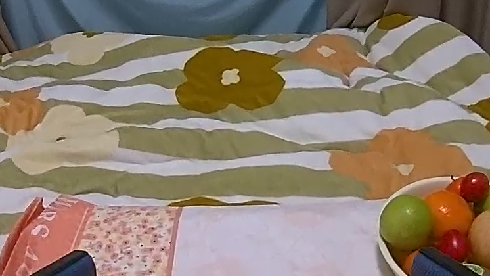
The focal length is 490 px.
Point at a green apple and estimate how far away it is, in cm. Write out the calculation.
Location: (404, 225)
Edges: (405, 194), (405, 250)
Apparent size = 250 − 194 = 56 px
Real size ≈ 5.3 cm
Depth = focal length × real size ÷ apparent size = 490 × 5.3 ÷ 56 = 46.4 cm
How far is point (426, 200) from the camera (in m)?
0.484
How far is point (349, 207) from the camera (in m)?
0.557
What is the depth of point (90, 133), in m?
1.022
